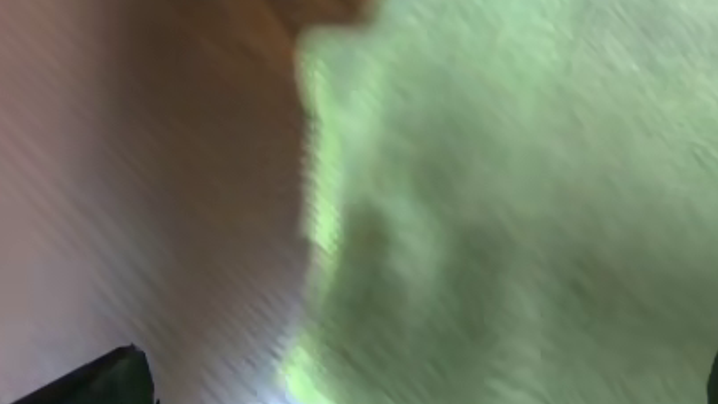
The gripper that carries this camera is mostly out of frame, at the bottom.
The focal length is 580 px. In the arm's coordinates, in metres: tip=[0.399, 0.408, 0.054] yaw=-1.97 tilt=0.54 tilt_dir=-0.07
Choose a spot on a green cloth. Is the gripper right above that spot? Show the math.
Green cloth: pixel (653, 128)
Spot straight below the gripper: (463, 331)
Gap right in the picture: about 0.047 m
Gap up in the picture: about 0.053 m
Picture right, in the arm's axes = (cos(yaw), sin(yaw)) = (cos(-1.97), sin(-1.97)) = (-0.389, -0.921)
Picture up, in the arm's axes = (-sin(yaw), cos(yaw)) = (0.921, -0.389)
Move = gap right * picture right + gap up * picture up = 0.047 * (-0.389, -0.921) + 0.053 * (0.921, -0.389) = (0.031, -0.064) m
Goal = tip + move = (0.399, 0.408) + (0.031, -0.064) = (0.430, 0.344) m
Distance to move = sqrt(0.031^2 + (-0.064)^2) = 0.071 m
Lined up (within 0.02 m)? 0.071 >= 0.02, so no
